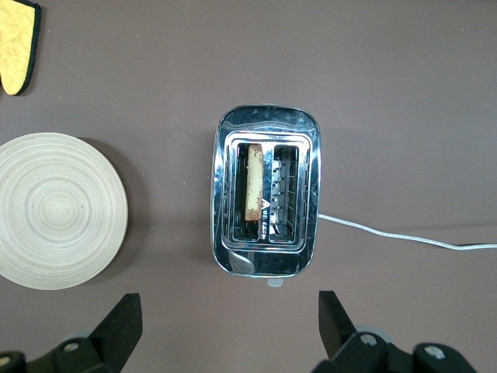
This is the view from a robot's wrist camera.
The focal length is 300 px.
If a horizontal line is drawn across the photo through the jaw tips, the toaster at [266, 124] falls above it.
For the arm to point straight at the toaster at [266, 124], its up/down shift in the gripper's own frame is 11.7 centimeters up.
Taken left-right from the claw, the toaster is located 3.6 centimeters right.
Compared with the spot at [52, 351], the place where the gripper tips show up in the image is higher.
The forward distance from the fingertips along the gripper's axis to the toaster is 27.2 centimeters.
